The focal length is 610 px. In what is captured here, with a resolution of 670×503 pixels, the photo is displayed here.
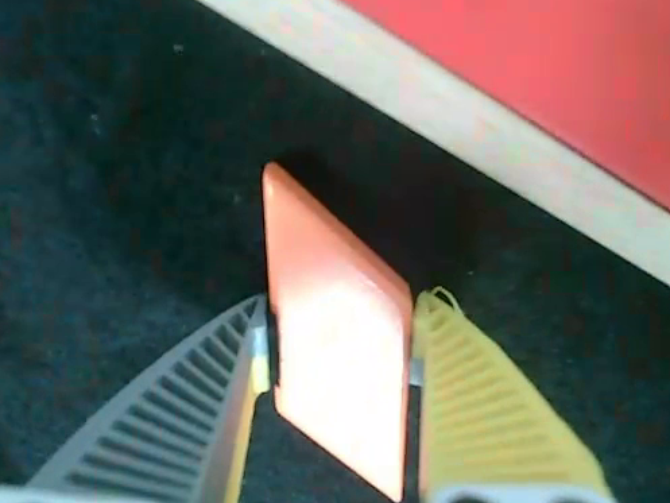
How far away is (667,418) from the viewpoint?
0.144 metres

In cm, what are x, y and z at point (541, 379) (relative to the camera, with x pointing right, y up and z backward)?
(4.6, -2.9, -14.1)

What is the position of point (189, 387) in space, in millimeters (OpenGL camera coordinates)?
(-23, -22, -99)

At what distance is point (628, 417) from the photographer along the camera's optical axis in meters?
0.145

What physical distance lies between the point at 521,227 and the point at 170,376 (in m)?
0.072

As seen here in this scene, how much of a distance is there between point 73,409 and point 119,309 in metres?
0.034

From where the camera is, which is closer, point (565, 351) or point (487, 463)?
point (487, 463)

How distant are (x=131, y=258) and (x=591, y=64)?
9.8 cm

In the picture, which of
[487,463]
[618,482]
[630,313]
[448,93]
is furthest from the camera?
[618,482]

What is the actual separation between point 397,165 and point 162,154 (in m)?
0.046

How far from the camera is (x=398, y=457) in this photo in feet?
0.480

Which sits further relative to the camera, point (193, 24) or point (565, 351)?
point (565, 351)

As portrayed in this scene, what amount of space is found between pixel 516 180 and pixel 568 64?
22 millimetres

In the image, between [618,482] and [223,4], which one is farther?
[618,482]

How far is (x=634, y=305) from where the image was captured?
0.427 ft

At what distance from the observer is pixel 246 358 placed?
0.361ft

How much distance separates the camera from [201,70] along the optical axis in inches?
4.39

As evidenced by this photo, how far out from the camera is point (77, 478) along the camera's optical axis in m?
0.083

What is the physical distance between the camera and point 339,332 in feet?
0.427

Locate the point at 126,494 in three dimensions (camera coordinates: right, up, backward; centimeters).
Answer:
(-2.7, -3.1, -8.0)

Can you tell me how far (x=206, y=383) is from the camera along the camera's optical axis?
0.330 feet

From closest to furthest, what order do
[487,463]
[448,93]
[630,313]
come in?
[487,463], [448,93], [630,313]
